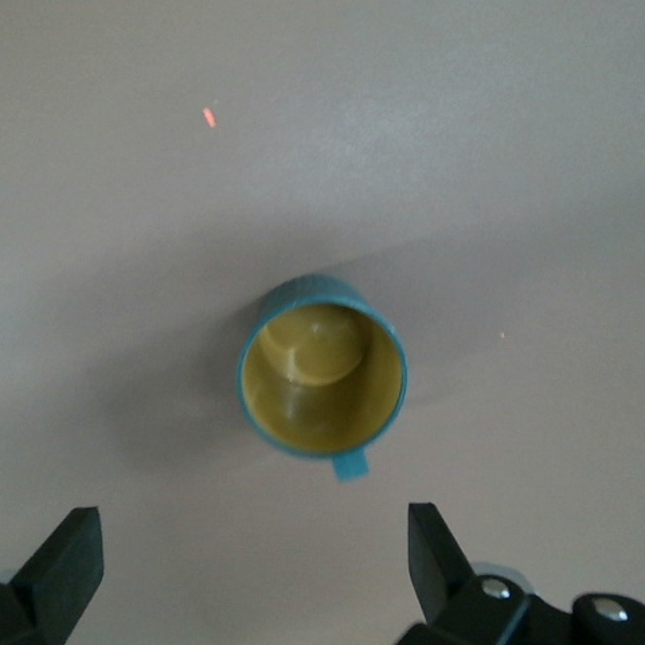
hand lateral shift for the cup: 1.3 inches right
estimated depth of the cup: 13.3 inches
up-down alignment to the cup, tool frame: 0.4 inches up
